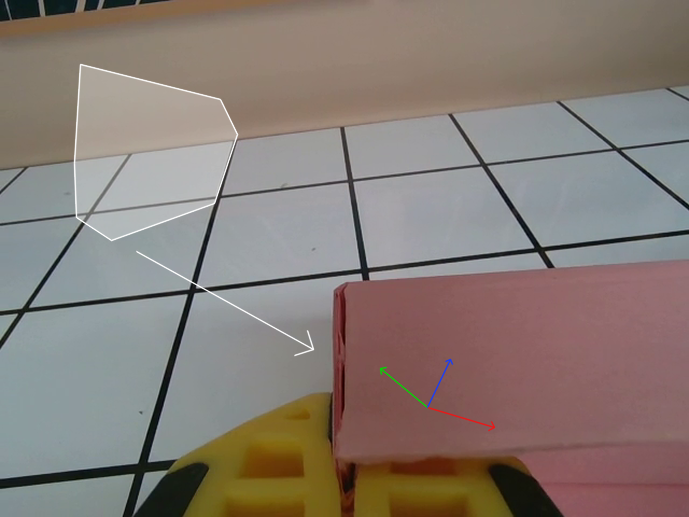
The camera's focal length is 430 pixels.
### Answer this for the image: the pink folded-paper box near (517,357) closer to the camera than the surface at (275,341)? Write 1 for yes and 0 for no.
1

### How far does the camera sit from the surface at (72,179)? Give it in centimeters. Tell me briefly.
It's roughly 36.8 cm from the lens.

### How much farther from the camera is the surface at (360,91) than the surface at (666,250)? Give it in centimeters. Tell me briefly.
By about 17.8 cm.

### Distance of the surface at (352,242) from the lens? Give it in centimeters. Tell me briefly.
About 26.2 cm from the camera.

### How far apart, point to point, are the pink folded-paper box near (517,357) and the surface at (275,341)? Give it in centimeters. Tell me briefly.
Close to 15.6 cm.

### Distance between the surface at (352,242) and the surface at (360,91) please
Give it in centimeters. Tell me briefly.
Looks like 21.0 cm.

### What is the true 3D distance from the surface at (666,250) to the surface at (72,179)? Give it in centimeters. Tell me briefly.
It's about 43.9 cm.

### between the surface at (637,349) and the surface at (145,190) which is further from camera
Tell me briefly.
I think the surface at (145,190).

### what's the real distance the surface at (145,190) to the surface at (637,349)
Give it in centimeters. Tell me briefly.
About 34.8 cm, straight-line.

